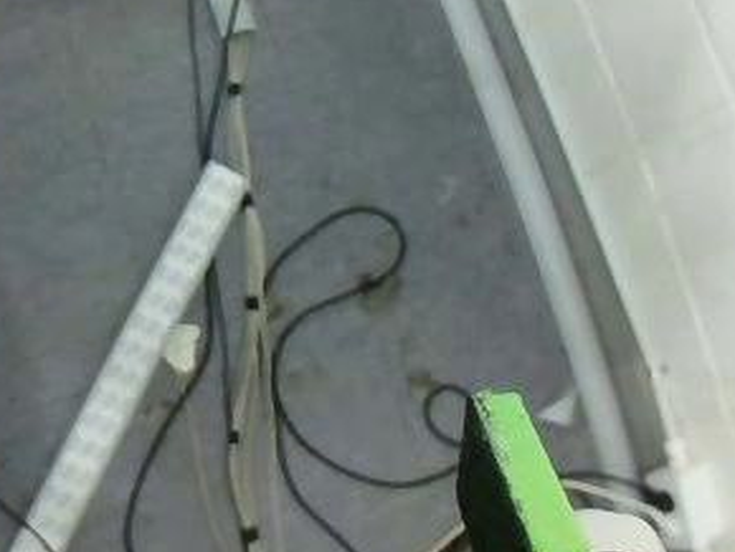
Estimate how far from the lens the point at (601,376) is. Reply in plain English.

Measured from the camera, the point at (601,376) is 4.6 feet away.

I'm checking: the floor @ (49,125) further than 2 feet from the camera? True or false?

True.

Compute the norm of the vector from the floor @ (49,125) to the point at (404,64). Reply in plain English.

From the floor @ (49,125) to the point at (404,64) it is 1.8 feet.

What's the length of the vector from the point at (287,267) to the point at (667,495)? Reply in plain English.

The real-world distance between the point at (287,267) and the point at (667,495) is approximately 2.1 feet.

